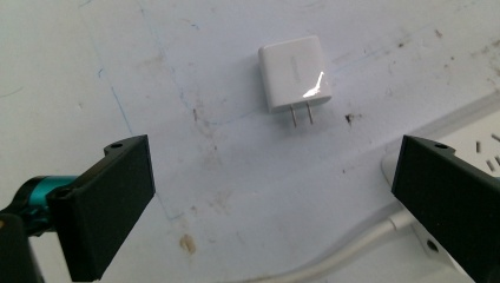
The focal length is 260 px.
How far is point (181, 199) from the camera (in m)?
0.209
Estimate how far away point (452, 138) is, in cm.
17.3
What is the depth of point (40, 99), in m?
0.226
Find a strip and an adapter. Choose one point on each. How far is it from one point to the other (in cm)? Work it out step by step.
Strip: pixel (472, 138), depth ≈ 17.3 cm
Adapter: pixel (295, 73), depth ≈ 19.0 cm
Gap in the image plane ≈ 12.7 cm
Depth gap = 19.0 - 17.3 = 1.7 cm
Distance = √(gap in the image plane² + depth gap²) = √(12.7² + 1.7²) = 12.8 cm
